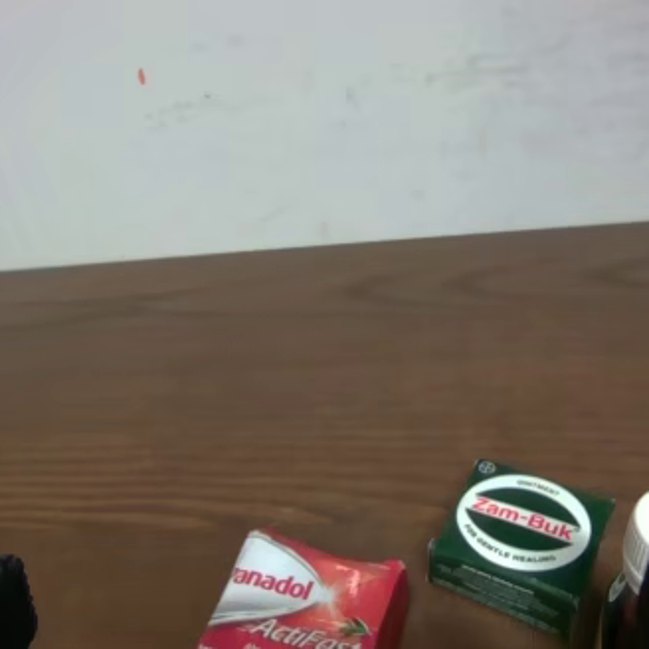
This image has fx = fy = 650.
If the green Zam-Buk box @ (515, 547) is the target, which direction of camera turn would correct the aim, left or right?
right
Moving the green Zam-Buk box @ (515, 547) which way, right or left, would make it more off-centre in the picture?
right
